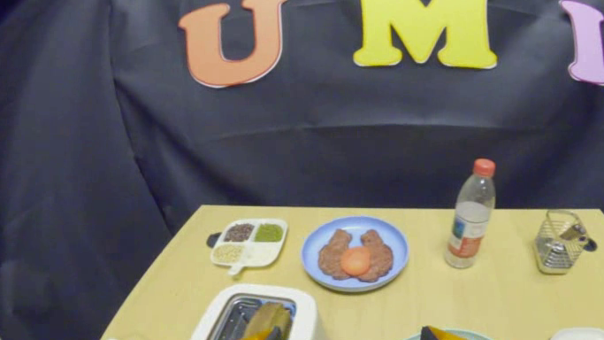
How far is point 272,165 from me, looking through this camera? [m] 0.797
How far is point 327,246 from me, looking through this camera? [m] 0.536
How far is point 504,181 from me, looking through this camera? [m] 0.660
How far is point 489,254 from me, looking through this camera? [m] 0.449
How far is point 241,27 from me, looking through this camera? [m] 0.653
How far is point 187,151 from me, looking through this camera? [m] 0.826
